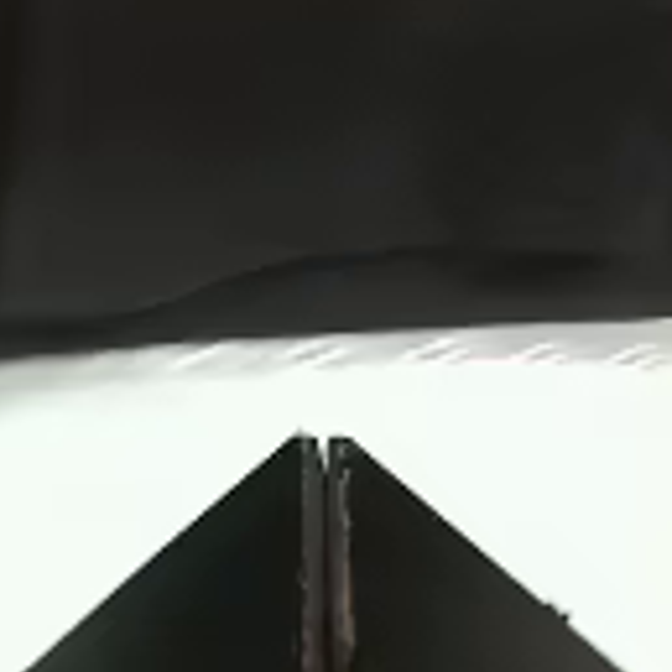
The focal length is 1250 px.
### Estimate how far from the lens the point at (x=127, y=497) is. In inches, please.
11.4 inches

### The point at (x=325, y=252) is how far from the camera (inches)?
10.8 inches

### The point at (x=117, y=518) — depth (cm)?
28.8 centimetres

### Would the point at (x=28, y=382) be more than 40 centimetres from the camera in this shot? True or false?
False

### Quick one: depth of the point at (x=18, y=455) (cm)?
27.4 centimetres

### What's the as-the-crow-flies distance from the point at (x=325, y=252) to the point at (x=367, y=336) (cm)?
4.4 centimetres

